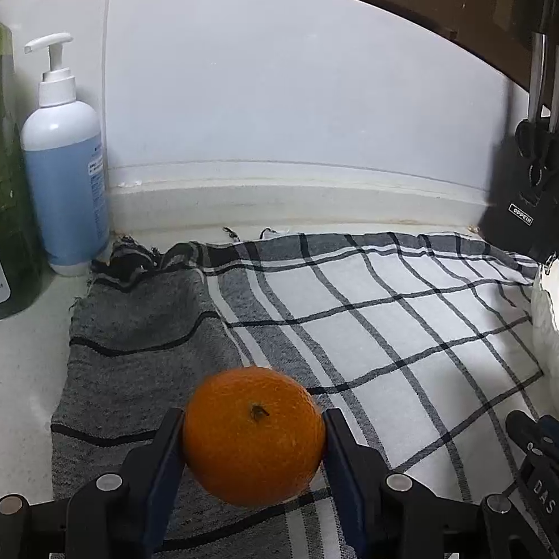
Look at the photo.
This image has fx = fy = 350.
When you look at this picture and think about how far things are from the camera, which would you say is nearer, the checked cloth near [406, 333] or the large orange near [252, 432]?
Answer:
The large orange
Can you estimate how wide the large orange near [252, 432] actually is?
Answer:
4.2 cm
